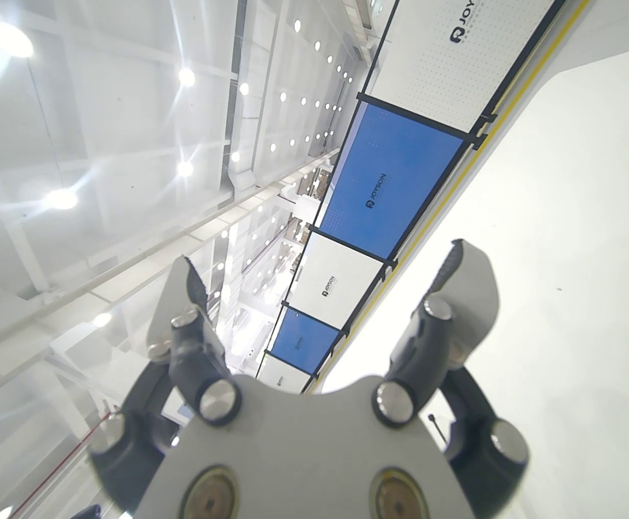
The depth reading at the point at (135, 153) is 16.7 feet.
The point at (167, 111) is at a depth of 17.4 feet.
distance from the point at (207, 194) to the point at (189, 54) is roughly 11.9 feet
